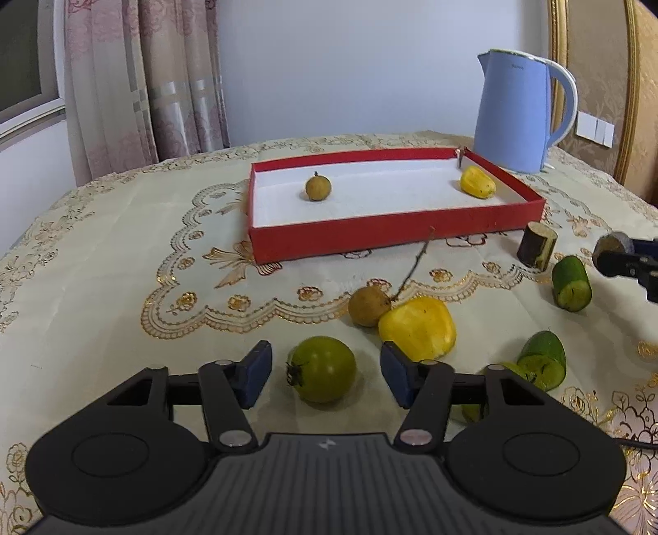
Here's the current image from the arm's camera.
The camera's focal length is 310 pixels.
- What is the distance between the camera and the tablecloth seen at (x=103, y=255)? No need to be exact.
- 28 cm
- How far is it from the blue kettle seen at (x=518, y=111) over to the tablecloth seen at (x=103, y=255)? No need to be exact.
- 67 cm
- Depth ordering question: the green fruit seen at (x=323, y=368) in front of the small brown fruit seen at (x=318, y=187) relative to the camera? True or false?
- True
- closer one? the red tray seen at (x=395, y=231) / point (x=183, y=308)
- Point (x=183, y=308)
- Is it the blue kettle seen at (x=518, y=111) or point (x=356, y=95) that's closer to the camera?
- The blue kettle seen at (x=518, y=111)
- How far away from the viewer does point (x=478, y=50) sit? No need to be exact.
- 79 cm
